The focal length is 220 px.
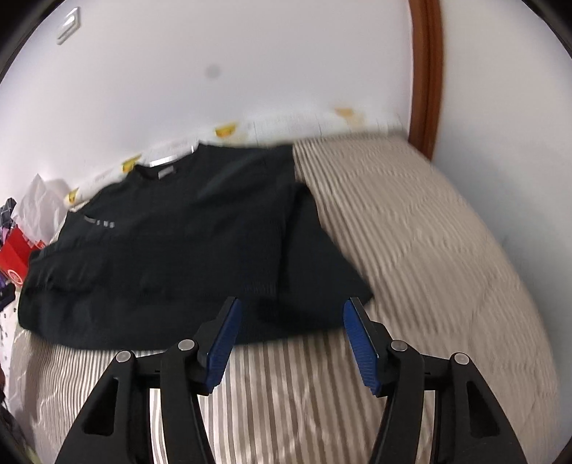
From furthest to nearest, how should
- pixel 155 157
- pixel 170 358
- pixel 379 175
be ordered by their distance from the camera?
pixel 155 157
pixel 379 175
pixel 170 358

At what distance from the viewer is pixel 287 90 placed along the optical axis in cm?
45.3

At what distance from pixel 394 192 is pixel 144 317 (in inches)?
13.41

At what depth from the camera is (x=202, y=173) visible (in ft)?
1.212

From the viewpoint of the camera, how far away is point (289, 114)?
1.596ft

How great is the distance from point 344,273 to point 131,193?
40.9 cm

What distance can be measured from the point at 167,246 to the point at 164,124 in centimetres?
38.4

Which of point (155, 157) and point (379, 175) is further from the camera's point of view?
point (155, 157)

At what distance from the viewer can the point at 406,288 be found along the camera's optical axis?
0.191 metres

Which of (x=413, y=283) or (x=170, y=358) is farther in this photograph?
(x=413, y=283)

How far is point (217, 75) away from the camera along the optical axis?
412mm

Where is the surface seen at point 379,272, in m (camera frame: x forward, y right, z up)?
(0.209, 0.092, -0.039)

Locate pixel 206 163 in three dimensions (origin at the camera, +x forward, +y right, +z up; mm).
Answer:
(397, -149, 132)

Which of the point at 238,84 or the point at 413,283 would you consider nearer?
the point at 413,283

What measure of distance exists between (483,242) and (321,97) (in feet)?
1.447

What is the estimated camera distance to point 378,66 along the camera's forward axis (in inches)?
15.29

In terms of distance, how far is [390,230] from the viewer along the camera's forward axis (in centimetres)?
24.4

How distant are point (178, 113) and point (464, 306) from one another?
0.622 metres

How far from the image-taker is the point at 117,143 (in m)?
0.436

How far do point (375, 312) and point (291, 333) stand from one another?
0.250 ft

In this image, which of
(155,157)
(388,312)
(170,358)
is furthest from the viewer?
(155,157)

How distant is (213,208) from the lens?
27.9cm

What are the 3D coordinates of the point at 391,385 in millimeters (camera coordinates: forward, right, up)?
(58, 36, -52)
